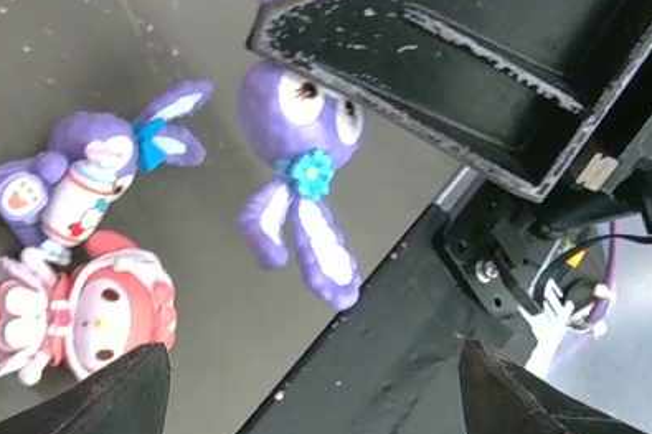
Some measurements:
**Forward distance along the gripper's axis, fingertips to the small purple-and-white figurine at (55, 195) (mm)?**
Close to 70 millimetres.

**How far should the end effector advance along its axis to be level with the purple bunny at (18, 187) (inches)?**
Around 2.6 inches to go.

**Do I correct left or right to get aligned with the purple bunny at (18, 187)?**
I'm going with left.

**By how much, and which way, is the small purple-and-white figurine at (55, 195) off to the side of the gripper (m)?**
Approximately 0.083 metres left.

